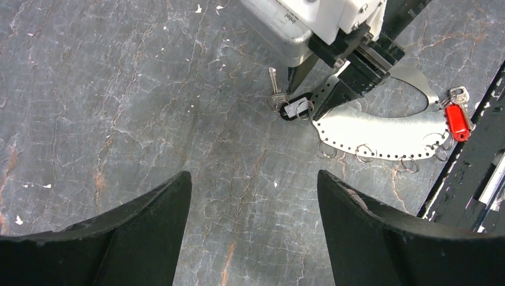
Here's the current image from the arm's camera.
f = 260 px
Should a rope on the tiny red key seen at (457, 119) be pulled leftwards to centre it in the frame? yes
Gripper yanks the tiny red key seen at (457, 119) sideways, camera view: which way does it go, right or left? left
